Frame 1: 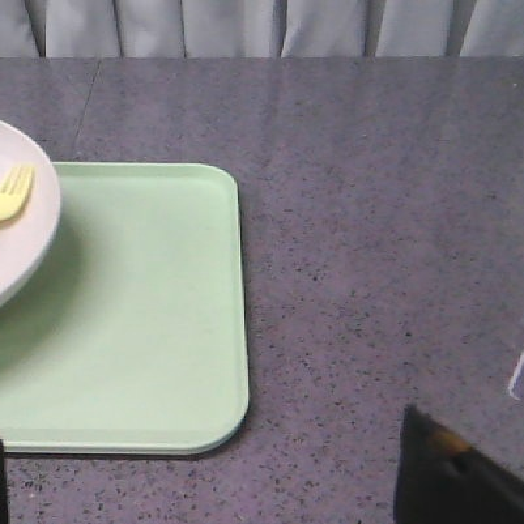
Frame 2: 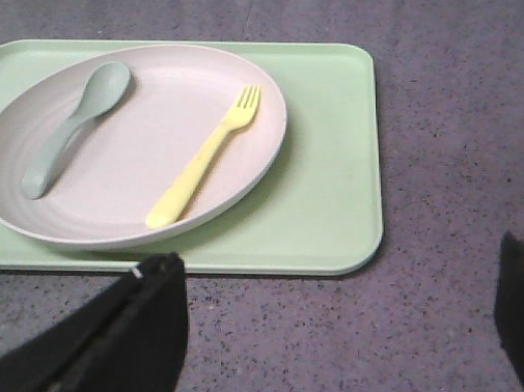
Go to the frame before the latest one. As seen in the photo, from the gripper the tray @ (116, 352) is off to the left.
